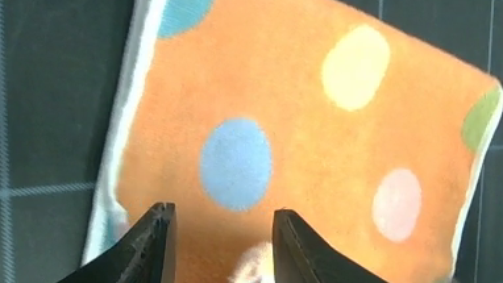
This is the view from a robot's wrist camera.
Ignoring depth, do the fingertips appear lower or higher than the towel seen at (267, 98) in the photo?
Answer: Lower
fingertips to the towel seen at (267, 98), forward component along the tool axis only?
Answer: Around 10.8 cm
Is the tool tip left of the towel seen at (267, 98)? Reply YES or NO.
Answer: YES
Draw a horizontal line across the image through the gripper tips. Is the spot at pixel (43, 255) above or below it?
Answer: Below
